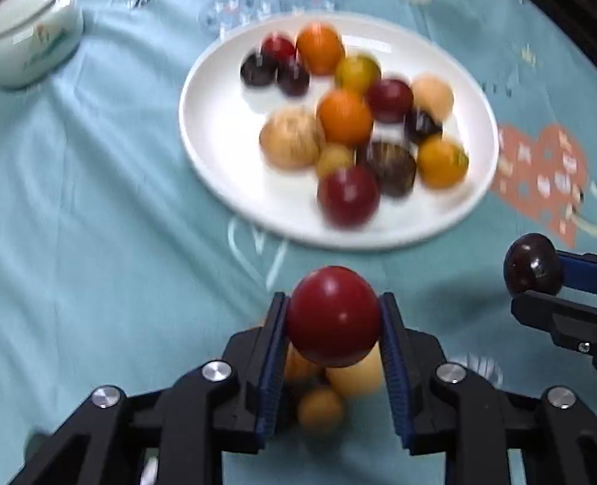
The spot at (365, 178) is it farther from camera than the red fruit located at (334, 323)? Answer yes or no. Yes
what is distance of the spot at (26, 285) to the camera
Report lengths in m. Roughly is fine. Around 0.22 meters
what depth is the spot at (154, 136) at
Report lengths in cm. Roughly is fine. Around 28 centimeters
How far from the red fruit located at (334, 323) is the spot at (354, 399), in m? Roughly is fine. Around 0.12 meters
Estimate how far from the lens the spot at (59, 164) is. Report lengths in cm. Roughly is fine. Around 26 centimeters
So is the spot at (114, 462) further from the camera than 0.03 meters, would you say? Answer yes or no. Yes
